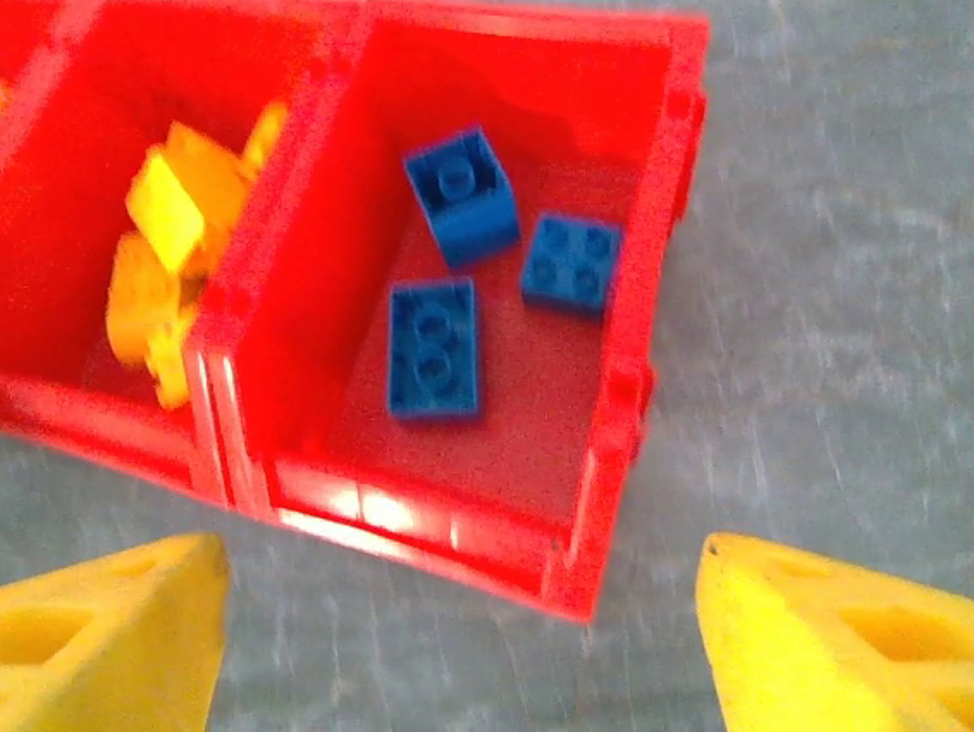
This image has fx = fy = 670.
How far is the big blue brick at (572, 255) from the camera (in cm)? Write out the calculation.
True size: about 3.4 cm
Edge pixels: (561, 307), (580, 219)
Size in the image = sqrt((580 - 561)^2 + (307 - 219)^2) = 90 px
Depth = focal length * true size / size in the image = 670 * 3.4 / 90 = 25.3 cm
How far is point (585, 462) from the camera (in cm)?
16.7
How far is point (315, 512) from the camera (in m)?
0.216
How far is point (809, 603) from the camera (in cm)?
7.0
